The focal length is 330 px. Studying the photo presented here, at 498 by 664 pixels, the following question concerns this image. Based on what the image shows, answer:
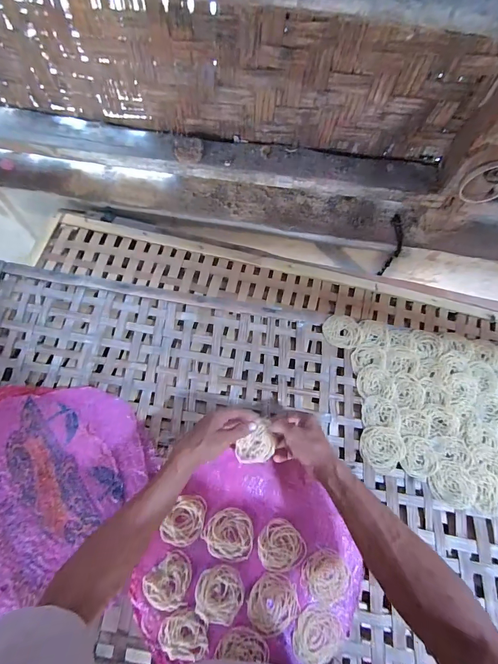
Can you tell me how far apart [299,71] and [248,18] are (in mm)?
111

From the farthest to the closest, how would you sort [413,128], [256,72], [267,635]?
[413,128] → [256,72] → [267,635]

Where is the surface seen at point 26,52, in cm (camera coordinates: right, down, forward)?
(-38.9, -48.8, 58.5)

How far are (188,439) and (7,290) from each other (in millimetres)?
507

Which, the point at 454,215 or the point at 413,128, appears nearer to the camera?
the point at 413,128

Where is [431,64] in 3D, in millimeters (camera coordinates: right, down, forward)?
(294, -430, 539)

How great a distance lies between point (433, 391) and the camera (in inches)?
25.60

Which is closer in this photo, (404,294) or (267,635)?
(267,635)

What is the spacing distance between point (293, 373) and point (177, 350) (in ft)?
0.772

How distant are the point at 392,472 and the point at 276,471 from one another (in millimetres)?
212

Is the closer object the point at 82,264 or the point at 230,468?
the point at 230,468

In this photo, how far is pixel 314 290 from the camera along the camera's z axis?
73.2 centimetres

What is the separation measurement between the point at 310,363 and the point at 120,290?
0.419m

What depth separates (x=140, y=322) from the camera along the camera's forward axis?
68.4 centimetres

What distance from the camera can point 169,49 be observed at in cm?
55.6

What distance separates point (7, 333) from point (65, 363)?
0.424ft

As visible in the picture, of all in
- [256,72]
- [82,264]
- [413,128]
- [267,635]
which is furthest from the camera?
[82,264]

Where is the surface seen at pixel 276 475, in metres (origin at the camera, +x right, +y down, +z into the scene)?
(0.048, 0.246, 0.575)

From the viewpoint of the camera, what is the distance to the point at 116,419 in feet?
1.983

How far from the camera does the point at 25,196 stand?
2.565 feet

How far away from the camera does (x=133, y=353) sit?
25.95 inches

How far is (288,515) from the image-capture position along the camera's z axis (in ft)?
1.822

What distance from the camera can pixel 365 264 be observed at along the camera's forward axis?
848mm
